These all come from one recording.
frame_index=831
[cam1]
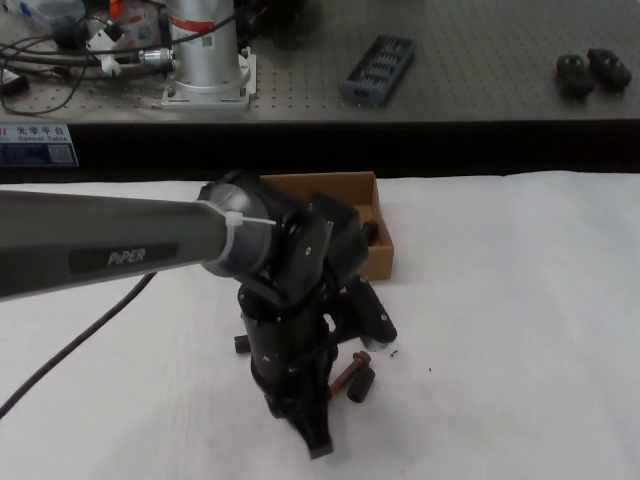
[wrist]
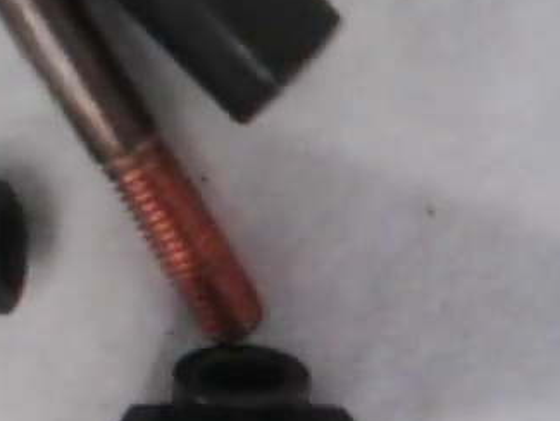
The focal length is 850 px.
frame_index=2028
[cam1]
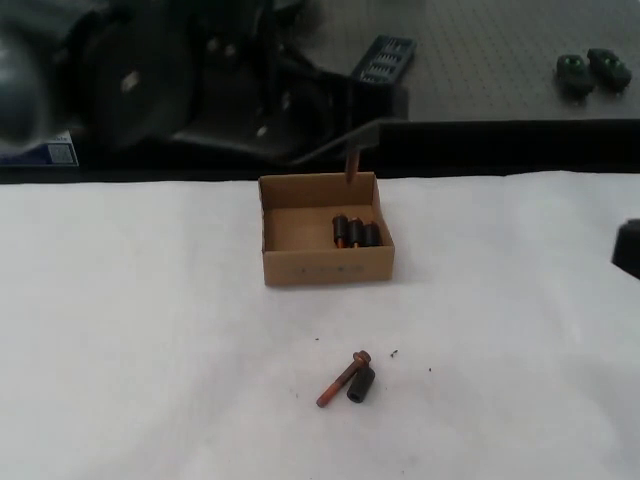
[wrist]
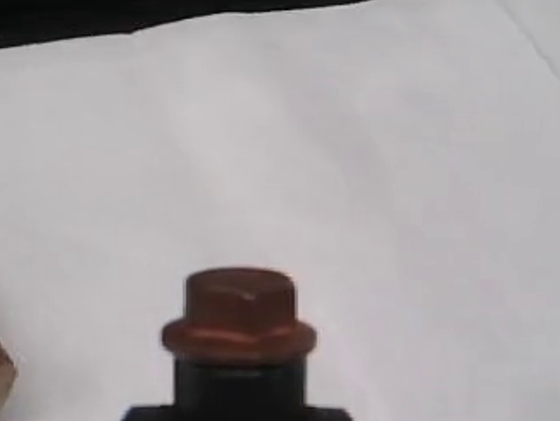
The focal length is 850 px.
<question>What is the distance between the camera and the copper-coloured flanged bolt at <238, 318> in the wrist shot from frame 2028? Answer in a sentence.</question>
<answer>The distance from the camera to the copper-coloured flanged bolt at <238, 318> in the wrist shot from frame 2028 is 0.101 m.</answer>
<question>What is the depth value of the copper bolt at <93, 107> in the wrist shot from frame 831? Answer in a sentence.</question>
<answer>The camera sees the copper bolt at <93, 107> in the wrist shot from frame 831 at a depth of 0.102 m.</answer>
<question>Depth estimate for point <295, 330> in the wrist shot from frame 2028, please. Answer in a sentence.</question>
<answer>The camera sees point <295, 330> in the wrist shot from frame 2028 at a depth of 0.107 m.</answer>
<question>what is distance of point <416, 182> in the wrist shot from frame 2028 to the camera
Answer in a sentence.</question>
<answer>The image puts point <416, 182> in the wrist shot from frame 2028 at a depth of 0.548 m.</answer>
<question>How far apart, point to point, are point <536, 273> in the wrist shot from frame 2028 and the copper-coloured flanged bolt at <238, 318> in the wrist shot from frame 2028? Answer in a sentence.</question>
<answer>Taking depth into account, point <536, 273> in the wrist shot from frame 2028 and the copper-coloured flanged bolt at <238, 318> in the wrist shot from frame 2028 are 0.482 m apart.</answer>
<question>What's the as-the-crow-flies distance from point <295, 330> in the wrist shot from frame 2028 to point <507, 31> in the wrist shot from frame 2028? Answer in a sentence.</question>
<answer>From point <295, 330> in the wrist shot from frame 2028 to point <507, 31> in the wrist shot from frame 2028 it is 0.635 m.</answer>
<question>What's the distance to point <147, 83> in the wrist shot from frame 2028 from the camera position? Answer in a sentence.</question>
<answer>In camera coordinates, point <147, 83> in the wrist shot from frame 2028 has a depth of 0.494 m.</answer>
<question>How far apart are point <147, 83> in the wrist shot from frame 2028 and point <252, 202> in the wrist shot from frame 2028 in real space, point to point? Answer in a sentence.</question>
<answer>The actual distance between point <147, 83> in the wrist shot from frame 2028 and point <252, 202> in the wrist shot from frame 2028 is close to 0.094 m.</answer>
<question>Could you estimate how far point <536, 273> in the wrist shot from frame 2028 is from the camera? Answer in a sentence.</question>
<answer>The depth of point <536, 273> in the wrist shot from frame 2028 is 0.553 m.</answer>
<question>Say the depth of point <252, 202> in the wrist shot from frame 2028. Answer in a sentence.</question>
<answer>Judging by eye, point <252, 202> in the wrist shot from frame 2028 is 0.479 m from the camera.</answer>
